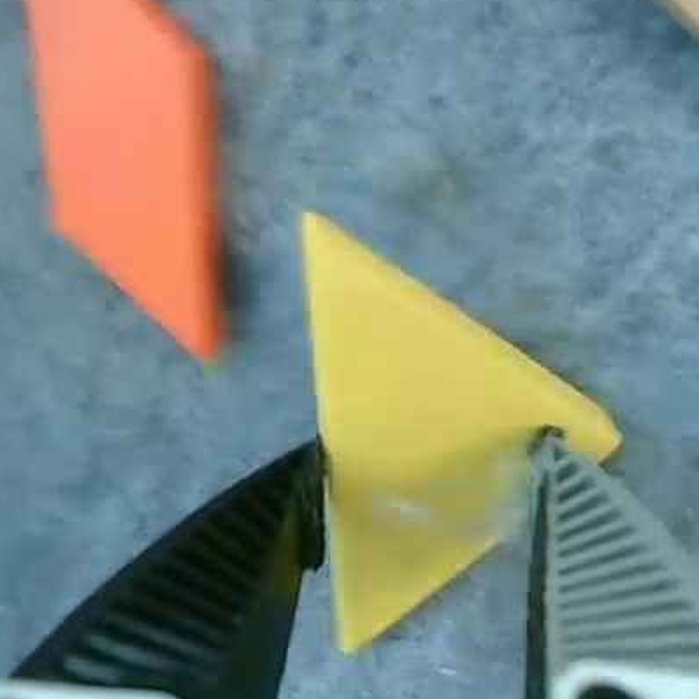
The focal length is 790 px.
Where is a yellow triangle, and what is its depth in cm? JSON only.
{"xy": [418, 411], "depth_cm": 12.7}
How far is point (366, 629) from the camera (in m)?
0.148
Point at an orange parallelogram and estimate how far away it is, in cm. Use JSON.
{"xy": [127, 181], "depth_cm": 12.4}
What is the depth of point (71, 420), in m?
0.153
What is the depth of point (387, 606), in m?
0.145
